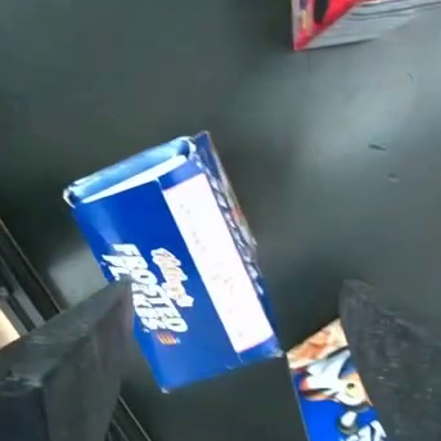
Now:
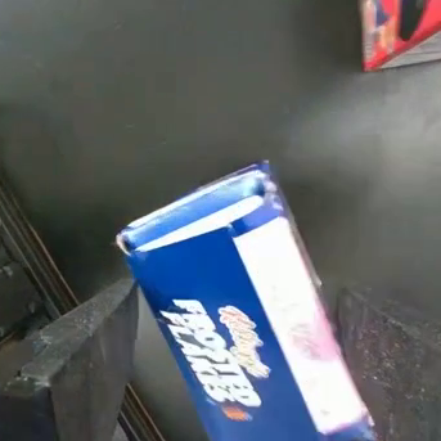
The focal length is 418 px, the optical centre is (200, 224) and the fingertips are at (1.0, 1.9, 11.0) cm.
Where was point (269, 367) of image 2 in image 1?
[192, 297]
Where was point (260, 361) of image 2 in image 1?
[185, 293]
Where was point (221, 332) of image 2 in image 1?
[154, 270]
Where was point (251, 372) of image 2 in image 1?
[179, 303]
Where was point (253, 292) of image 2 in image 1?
[179, 236]
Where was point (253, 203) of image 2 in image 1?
[179, 161]
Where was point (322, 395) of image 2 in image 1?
[237, 320]
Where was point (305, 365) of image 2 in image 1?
[224, 297]
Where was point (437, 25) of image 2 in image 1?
[337, 13]
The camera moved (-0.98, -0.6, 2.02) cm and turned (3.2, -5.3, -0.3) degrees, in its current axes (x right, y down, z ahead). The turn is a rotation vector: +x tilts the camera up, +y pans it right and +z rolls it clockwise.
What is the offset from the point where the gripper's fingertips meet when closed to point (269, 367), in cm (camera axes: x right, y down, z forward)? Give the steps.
Match in image 1: (192, 297)
Lens distortion: small
Corrected for the turn = (192, 297) rotated by (-3.2, 5.3, 0.3) degrees = (230, 322)
Disparity in y = 322 - 367 = -45 px
Pixels from centre = 322 - 224 = 98 px
Depth = (focal length * move down - pixels from centre * move ahead) / disparity = (418 * (-0.6) - 98 * 2.02) / (-45) = (-250.8 - 197.96) / (-45) = -448.76 / (-45) = 10.0 cm
Right of the camera = (x - centre x) * depth / focal length = (269 - 200) * 10.0 / 418 = 1.7 cm
Down from the camera = (y - centre y) * depth / focal length = (367 - 224) * 10.0 / 418 = 3.4 cm
From the fingertips = (right, down, depth) - fingertips = (1.7, 3.4, 10.0) - (1.0, 1.9, 11.0) = (0.7, 1.5, -1.0) cm
Would closing now pinch that exact spot? maybe
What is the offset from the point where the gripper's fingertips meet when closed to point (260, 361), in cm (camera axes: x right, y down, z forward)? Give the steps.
Match in image 1: (185, 293)
Lens distortion: small
Corrected for the turn = (185, 293) rotated by (-3.2, 5.3, 0.3) degrees = (223, 317)
Disparity in y = 317 - 361 = -44 px
Pixels from centre = 317 - 224 = 93 px
Depth = (focal length * move down - pixels from centre * move ahead) / disparity = (418 * (-0.6) - 93 * 2.02) / (-44) = (-250.8 - 187.86) / (-44) = -438.66 / (-44) = 10.0 cm
Right of the camera = (x - centre x) * depth / focal length = (260 - 200) * 10.0 / 418 = 1.4 cm
Down from the camera = (y - centre y) * depth / focal length = (361 - 224) * 10.0 / 418 = 3.3 cm
From the fingertips = (right, down, depth) - fingertips = (1.4, 3.3, 10.0) - (1.0, 1.9, 11.0) = (0.4, 1.4, -1.0) cm
Would closing now pinch that exact spot? yes
